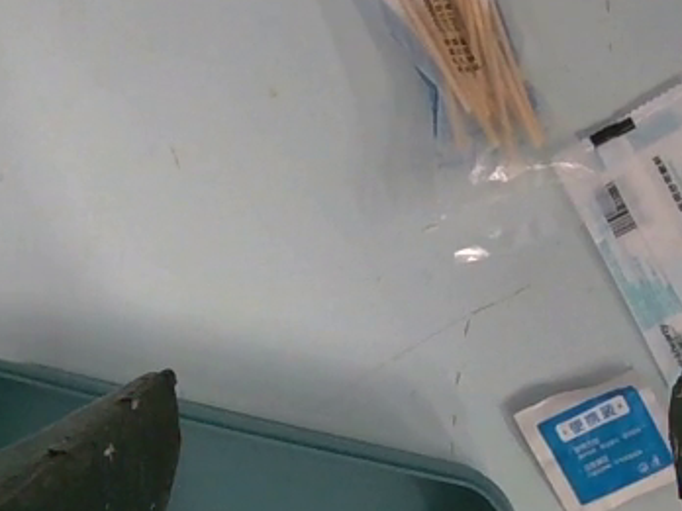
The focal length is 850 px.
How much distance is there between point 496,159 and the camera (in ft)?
1.007

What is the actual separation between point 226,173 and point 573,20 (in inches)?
5.53

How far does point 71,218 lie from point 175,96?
6.1cm

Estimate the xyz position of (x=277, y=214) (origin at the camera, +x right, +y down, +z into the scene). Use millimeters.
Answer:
(-23, -15, 322)

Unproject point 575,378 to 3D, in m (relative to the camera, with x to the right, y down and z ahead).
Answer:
(0.087, 0.046, 0.304)

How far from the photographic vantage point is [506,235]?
1.009ft

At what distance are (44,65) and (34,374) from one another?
11.8 centimetres

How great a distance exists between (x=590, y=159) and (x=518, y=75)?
4.0 centimetres

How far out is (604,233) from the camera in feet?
0.989

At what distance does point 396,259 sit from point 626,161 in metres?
0.091

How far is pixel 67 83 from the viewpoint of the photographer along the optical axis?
336 mm

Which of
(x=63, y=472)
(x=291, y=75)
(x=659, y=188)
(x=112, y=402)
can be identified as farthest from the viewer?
(x=291, y=75)

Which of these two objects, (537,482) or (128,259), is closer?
(537,482)

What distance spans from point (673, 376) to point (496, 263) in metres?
0.077

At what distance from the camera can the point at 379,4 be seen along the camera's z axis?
31.6 centimetres

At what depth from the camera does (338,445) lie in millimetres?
296

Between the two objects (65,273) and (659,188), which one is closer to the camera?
(659,188)

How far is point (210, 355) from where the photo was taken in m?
0.327

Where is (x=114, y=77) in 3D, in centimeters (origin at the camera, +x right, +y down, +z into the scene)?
(-8.5, -6.7, 33.3)

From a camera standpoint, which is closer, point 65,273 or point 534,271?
point 534,271

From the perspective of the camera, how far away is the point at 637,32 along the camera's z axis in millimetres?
301

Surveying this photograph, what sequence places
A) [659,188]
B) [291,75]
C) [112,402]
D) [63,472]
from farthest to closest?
[291,75] → [659,188] → [112,402] → [63,472]

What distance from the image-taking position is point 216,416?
303 millimetres
